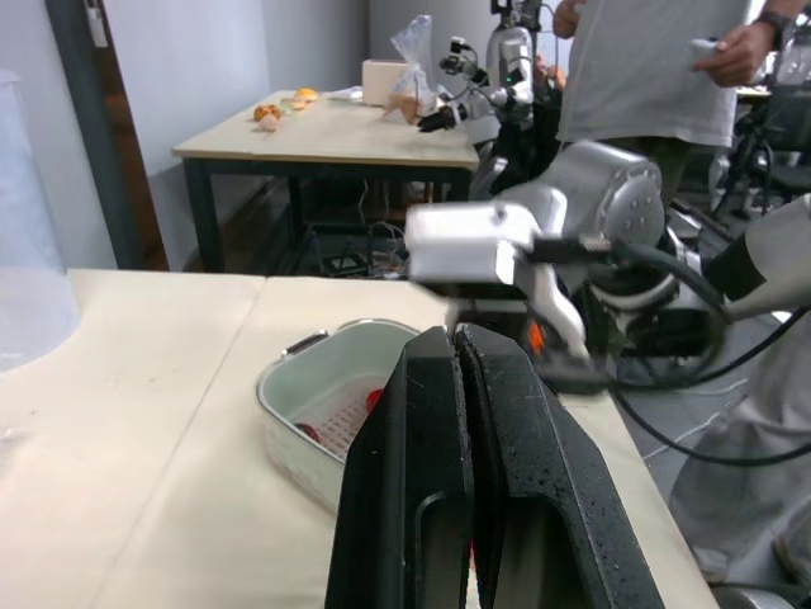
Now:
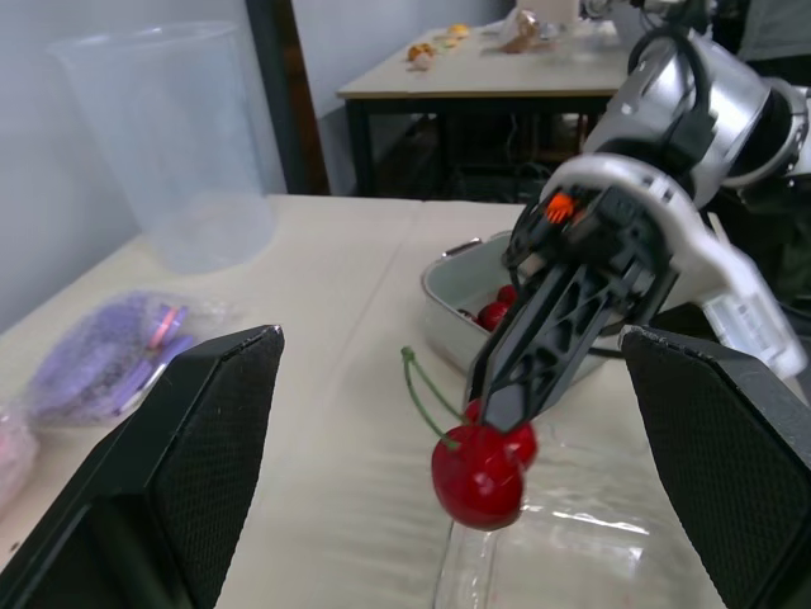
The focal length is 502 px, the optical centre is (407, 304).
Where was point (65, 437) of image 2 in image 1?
out of view
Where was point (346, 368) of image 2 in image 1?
[163, 502]
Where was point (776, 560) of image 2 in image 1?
on the gripper
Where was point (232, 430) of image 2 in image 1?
on the gripper
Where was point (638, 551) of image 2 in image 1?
out of view
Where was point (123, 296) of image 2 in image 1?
out of view
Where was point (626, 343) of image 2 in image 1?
on the gripper
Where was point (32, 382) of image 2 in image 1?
out of view
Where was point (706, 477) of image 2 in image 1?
on the gripper
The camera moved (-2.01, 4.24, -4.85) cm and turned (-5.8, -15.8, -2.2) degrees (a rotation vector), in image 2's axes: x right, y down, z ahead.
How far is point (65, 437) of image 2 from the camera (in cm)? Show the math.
Match in image 1: out of view, so can't triangulate
Depth ~ 41.3 cm
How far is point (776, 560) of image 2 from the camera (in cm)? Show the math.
Match in image 1: it moves with the camera, so can't triangulate
Depth ~ 6.0 cm
